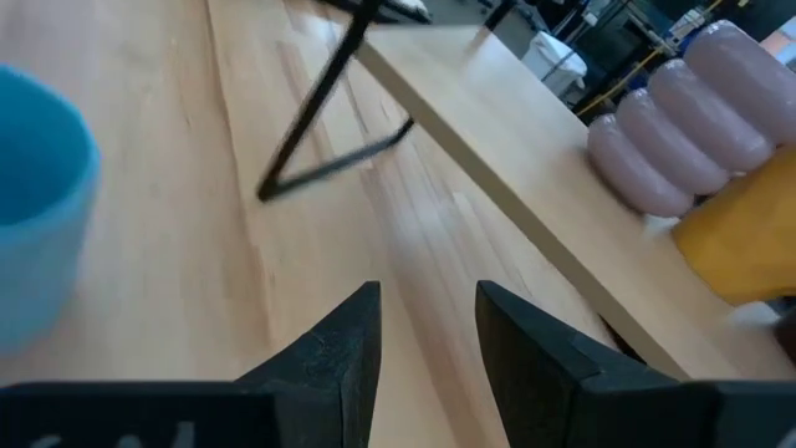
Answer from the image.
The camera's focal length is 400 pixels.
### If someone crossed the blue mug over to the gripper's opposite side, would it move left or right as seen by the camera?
Right.

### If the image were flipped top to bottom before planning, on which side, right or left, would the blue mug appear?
Left.

